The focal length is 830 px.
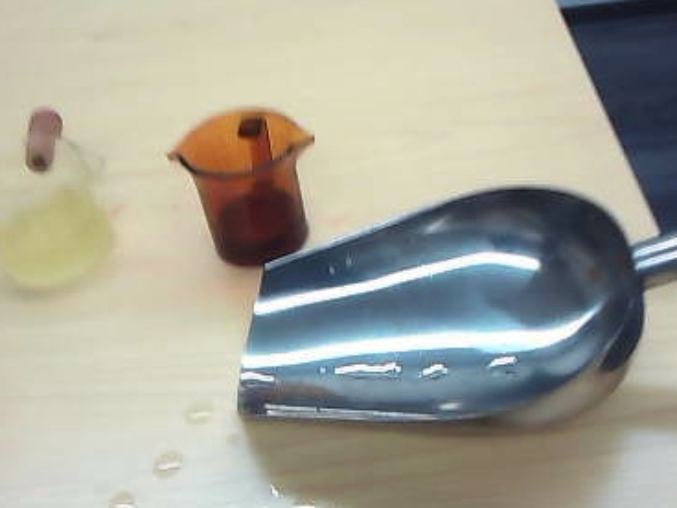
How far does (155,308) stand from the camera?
1.354ft

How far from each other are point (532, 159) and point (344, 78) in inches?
5.94

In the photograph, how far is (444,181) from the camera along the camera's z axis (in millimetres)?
460

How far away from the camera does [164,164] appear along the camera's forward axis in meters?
0.506

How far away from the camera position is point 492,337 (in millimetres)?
352

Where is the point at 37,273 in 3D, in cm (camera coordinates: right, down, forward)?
(-15.7, 1.0, 43.5)

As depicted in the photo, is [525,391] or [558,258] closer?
[525,391]

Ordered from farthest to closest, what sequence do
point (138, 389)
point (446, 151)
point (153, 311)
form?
point (446, 151), point (153, 311), point (138, 389)

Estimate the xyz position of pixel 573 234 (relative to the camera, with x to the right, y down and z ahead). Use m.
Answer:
(0.098, -0.008, 0.351)

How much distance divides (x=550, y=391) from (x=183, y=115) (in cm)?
33.6

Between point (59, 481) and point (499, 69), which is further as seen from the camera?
point (499, 69)

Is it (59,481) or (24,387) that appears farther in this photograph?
(24,387)

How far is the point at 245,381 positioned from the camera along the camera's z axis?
36.5cm

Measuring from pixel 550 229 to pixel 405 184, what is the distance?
11.7 cm

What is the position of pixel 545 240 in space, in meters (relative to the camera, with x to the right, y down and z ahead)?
(0.089, -0.006, 0.362)

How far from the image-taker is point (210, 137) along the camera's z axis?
0.420 meters

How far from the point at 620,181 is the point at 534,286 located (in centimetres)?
11.8

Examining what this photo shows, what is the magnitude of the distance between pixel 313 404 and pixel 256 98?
0.889 feet

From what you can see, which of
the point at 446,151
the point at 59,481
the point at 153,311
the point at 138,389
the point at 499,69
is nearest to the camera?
the point at 59,481

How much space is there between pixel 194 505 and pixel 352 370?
8.5 cm

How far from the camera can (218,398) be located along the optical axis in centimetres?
36.6

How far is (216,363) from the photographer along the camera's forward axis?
381mm

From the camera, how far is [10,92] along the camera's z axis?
0.598 meters
